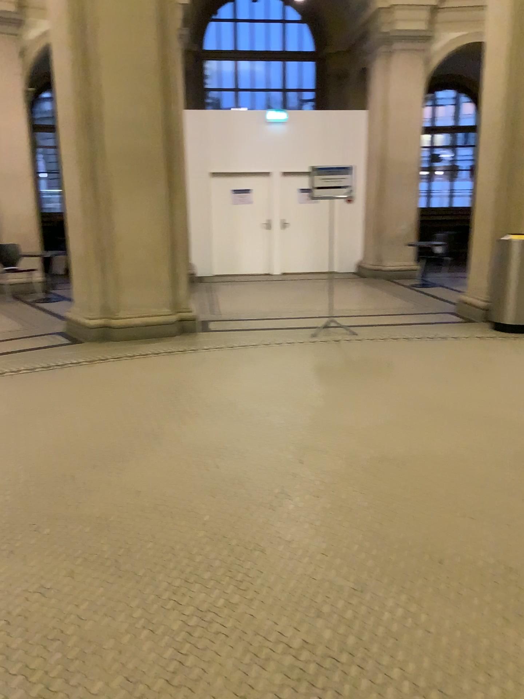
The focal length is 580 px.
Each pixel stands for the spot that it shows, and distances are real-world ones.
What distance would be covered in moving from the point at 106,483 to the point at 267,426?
1.12m

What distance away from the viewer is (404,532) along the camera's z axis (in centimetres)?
245

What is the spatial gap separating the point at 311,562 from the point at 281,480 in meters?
0.69

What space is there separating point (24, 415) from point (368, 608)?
2728 mm

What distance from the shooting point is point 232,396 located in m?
4.21

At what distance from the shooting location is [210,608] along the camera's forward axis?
2.00 meters

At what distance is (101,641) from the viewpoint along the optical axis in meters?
1.85

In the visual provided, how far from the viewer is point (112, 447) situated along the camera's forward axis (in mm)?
3330

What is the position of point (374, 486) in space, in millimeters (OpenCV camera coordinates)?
(557, 710, 2855)

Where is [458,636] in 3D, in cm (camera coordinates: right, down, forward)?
(63, 94, 186)

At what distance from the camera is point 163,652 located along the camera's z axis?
5.94 feet

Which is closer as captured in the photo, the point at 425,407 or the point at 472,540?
the point at 472,540

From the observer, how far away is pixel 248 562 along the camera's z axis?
2.26 meters

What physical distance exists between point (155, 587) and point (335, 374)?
9.14 feet

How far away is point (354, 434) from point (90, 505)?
5.21ft

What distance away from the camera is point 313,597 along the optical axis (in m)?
2.06

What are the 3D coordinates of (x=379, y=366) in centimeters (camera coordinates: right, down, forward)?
(99, 20, 485)

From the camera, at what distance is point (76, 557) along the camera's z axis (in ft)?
7.52

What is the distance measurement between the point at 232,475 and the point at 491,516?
124cm
